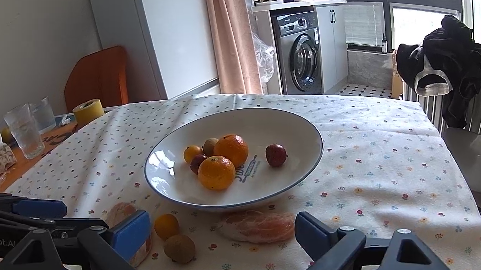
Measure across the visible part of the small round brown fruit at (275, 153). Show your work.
Physical size ≈ 2.7 cm
Opposite edges: (272, 144), (280, 166)
Size in pixels = √((280 − 272)² + (166 − 144)²) = 23 px
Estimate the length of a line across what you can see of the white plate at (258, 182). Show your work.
Physical size ≈ 19.6 cm
Opposite edges: (145, 174), (322, 146)
Size in pixels = √((322 − 145)² + (174 − 146)²) = 179 px
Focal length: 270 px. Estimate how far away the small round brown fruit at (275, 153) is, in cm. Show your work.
Depth = focal length × physical size ÷ size in pixels = 270 × 2.7 ÷ 23 = 31.7 cm
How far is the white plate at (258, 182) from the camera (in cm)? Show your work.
Depth = focal length × physical size ÷ size in pixels = 270 × 19.6 ÷ 179 = 29.6 cm
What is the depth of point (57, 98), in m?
1.241
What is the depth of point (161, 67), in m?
1.076
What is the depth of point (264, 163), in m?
0.319
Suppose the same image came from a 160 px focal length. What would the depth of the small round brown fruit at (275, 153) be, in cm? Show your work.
Depth = focal length × physical size ÷ size in pixels = 160 × 2.7 ÷ 23 = 18.8 cm
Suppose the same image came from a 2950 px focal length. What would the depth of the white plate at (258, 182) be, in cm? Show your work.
Depth = focal length × physical size ÷ size in pixels = 2950 × 19.6 ÷ 179 = 323.0 cm
